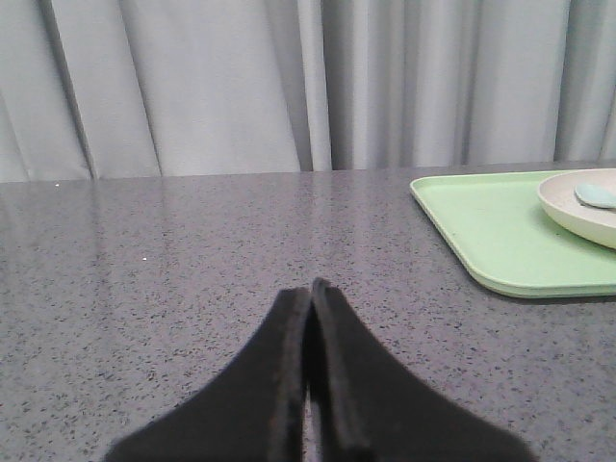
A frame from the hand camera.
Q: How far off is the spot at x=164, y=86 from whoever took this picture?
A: The distance from the camera to the spot at x=164, y=86 comes out to 0.626m.
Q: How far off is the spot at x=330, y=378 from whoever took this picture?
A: The distance from the camera to the spot at x=330, y=378 comes out to 0.078m.
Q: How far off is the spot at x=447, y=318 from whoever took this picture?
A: The distance from the camera to the spot at x=447, y=318 comes out to 0.298m.
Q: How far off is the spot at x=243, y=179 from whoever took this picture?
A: The distance from the camera to the spot at x=243, y=179 comes out to 0.636m.
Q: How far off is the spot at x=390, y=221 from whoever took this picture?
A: The distance from the camera to the spot at x=390, y=221 comes out to 0.462m.
